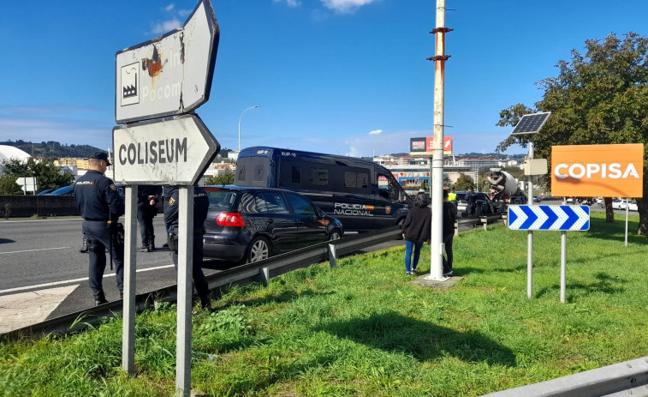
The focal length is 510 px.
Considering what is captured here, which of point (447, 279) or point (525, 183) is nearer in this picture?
point (447, 279)

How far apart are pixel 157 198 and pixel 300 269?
5.70m

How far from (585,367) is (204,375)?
321 cm

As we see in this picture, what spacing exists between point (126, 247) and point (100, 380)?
0.98 meters

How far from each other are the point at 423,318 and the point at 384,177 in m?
11.8

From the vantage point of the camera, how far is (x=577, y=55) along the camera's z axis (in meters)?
21.9

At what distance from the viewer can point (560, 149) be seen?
13.2 m

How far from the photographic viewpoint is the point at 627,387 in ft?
12.0

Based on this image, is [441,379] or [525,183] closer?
[441,379]

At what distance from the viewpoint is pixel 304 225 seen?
1027 centimetres

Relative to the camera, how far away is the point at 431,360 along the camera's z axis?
4.50 meters

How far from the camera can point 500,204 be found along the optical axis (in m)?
34.2

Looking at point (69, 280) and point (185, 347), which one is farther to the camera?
point (69, 280)

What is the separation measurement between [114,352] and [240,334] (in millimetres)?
1156

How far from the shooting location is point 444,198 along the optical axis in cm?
895

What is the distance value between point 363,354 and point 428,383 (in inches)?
27.2

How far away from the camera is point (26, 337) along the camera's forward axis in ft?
13.9

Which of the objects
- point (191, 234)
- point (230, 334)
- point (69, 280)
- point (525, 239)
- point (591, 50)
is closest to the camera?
point (191, 234)

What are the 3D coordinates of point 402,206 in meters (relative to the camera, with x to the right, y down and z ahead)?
(2.64, 0.26, 17.23)

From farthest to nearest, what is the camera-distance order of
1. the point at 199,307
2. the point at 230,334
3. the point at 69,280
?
1. the point at 69,280
2. the point at 199,307
3. the point at 230,334

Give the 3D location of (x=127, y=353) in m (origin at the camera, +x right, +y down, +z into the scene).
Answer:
(-1.45, 1.14, 3.78)

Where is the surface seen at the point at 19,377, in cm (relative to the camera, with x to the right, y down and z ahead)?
(-207, 121, 349)

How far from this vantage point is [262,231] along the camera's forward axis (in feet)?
30.0
